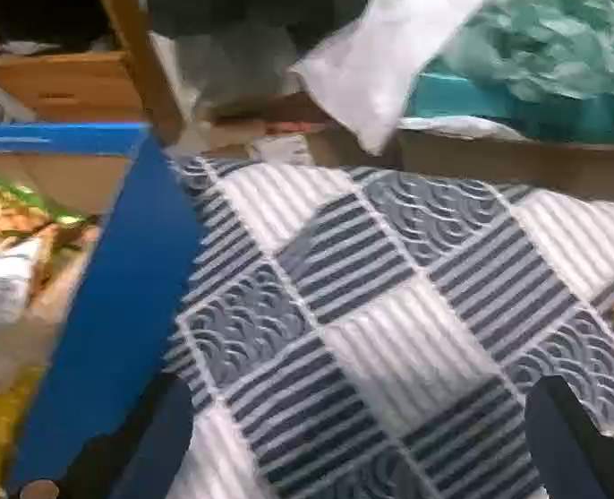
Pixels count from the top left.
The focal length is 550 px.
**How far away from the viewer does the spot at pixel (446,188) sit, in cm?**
35.0 cm

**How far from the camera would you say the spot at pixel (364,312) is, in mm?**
323 mm

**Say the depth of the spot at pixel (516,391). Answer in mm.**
293 mm

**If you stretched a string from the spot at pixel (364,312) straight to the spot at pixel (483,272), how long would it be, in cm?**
7.8 cm

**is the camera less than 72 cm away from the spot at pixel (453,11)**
yep

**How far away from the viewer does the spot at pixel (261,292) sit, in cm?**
34.4 cm

